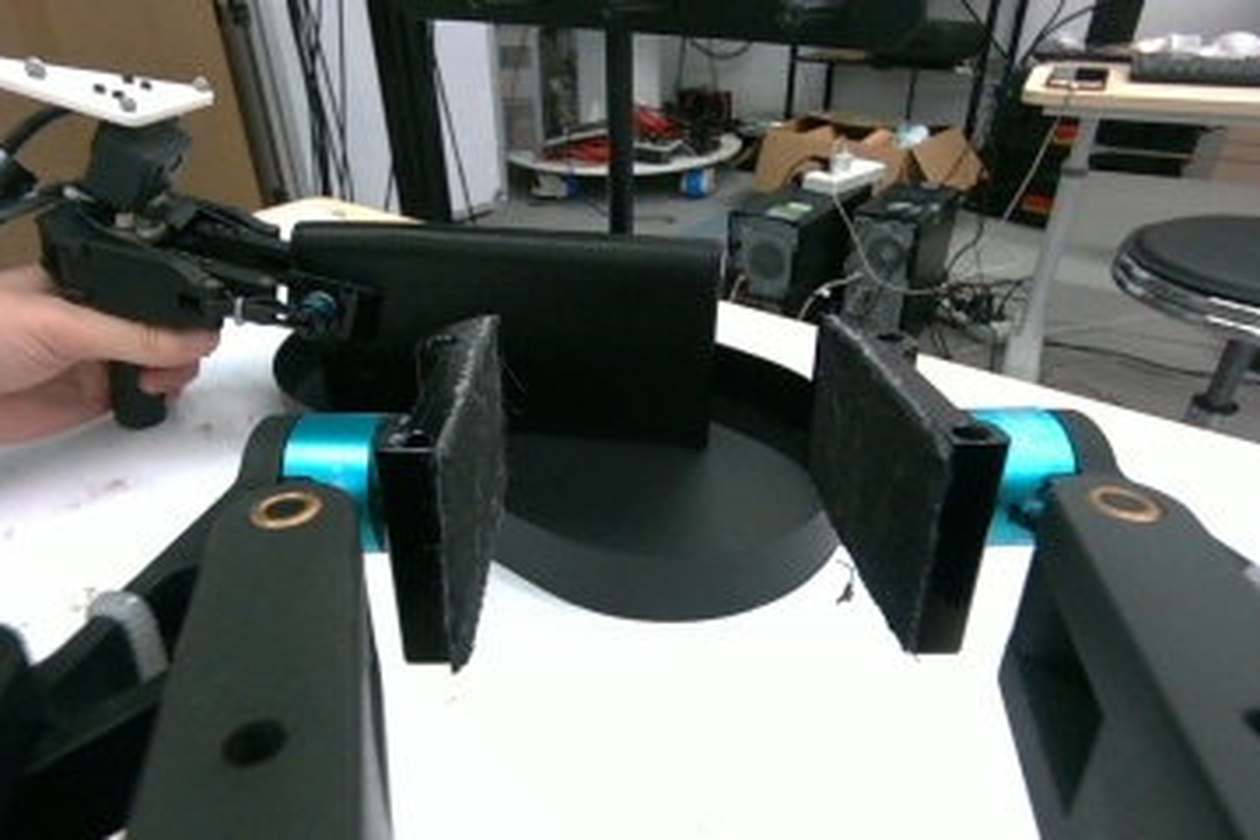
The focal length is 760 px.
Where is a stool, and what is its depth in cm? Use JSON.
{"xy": [1233, 271], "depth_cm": 80.7}
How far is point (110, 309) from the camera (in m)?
0.319
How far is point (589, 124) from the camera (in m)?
3.022
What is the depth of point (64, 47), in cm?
161.0
